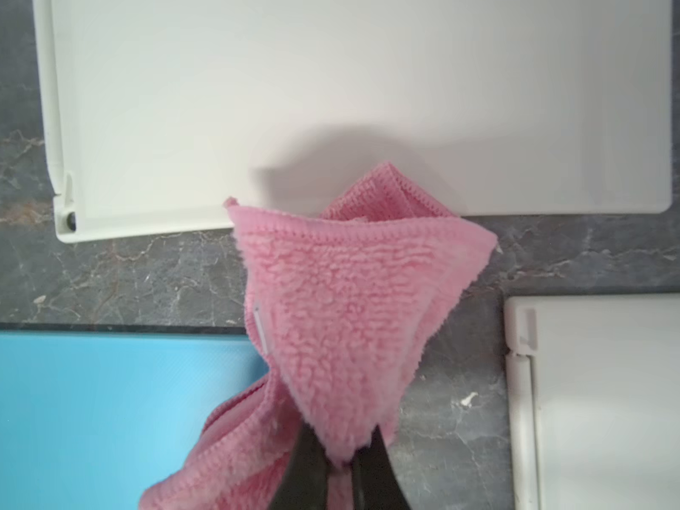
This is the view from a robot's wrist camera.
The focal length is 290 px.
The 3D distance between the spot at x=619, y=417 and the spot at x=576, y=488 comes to 31 mm.
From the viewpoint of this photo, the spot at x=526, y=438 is 116 mm away.
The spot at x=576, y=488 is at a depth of 114 mm.
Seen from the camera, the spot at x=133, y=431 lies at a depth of 136 mm.
